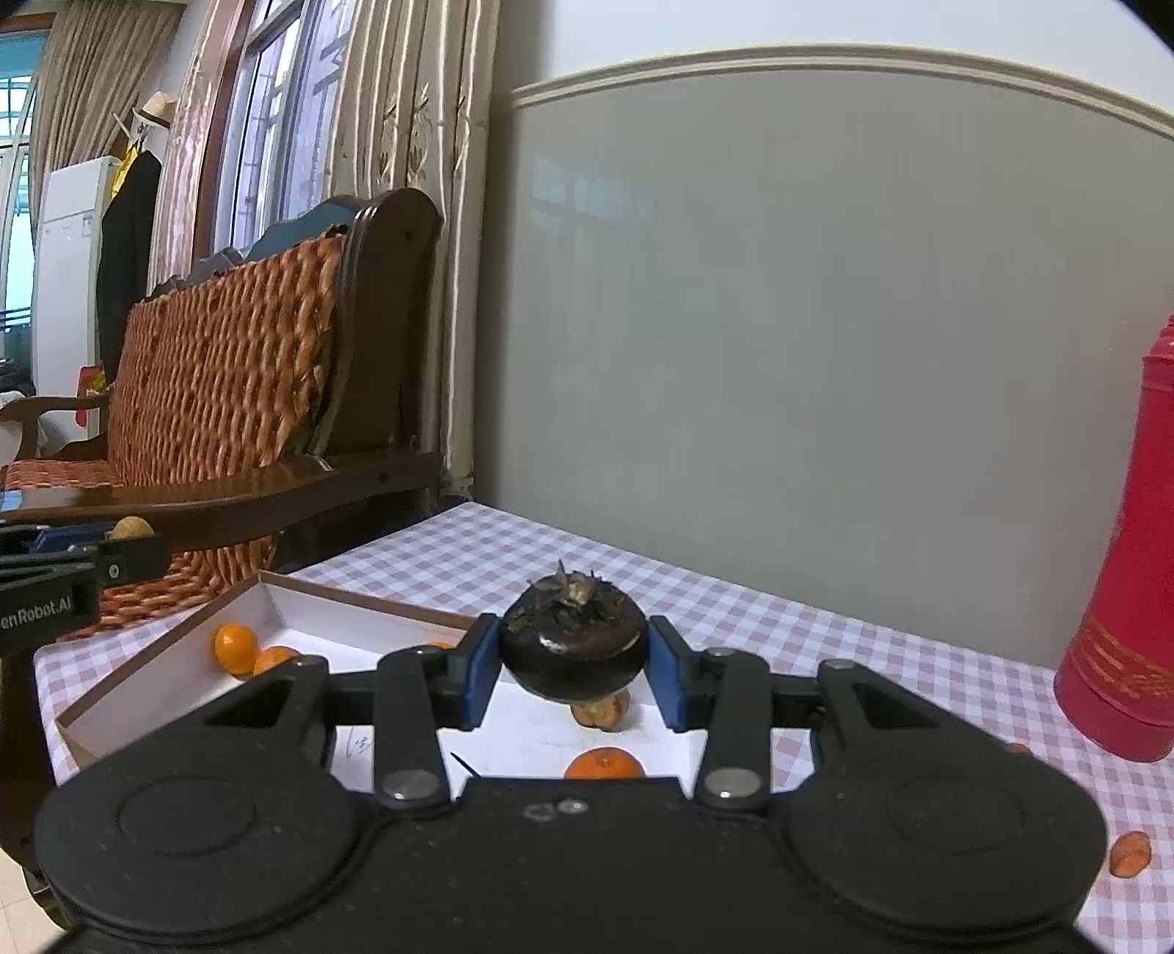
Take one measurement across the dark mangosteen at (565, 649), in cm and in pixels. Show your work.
True size ≈ 3.5 cm
Opposite edges: (527, 691), (621, 590)
Size in the image = √((621 - 527)² + (691 - 590)²) = 138 px
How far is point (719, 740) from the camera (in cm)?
6.7
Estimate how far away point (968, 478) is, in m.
0.395
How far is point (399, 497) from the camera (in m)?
0.632
